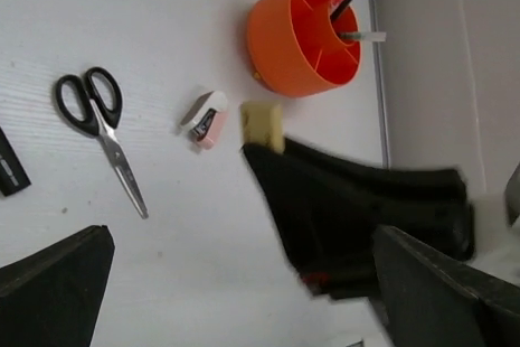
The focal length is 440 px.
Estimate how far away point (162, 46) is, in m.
0.49
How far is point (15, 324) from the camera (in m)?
0.09
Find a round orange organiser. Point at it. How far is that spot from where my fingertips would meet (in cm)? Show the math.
Where the fingertips would meet: at (242, 234), depth: about 14.9 cm
Round orange organiser: at (296, 50), depth: about 51.1 cm
Forward = object depth - fingertip depth = 51.1 - 14.9 = 36.2 cm
Right of the fingertips: about 5.0 cm
Down from the fingertips: about -17.5 cm
Straight-line distance = sqrt(forward^2 + right^2 + down^2) = sqrt(36.2^2 + 5.0^2 + (-17.5)^2) = 40.5 cm
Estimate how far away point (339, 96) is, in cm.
72.5
